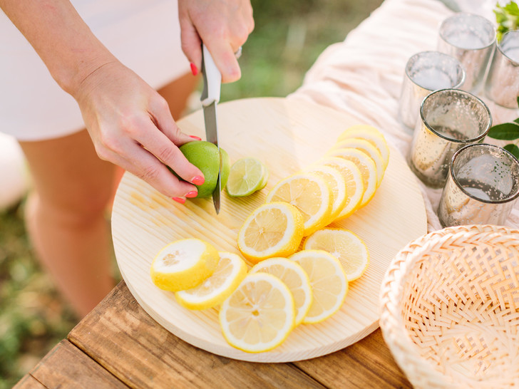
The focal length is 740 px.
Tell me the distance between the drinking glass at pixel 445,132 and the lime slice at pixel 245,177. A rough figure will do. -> 0.18 m.
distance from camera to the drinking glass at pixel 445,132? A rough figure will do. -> 0.67 m.
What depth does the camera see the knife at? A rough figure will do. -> 0.65 m.
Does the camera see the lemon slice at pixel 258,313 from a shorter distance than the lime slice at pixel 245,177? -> Yes.
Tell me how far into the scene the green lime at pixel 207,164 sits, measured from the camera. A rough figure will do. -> 0.63 m.
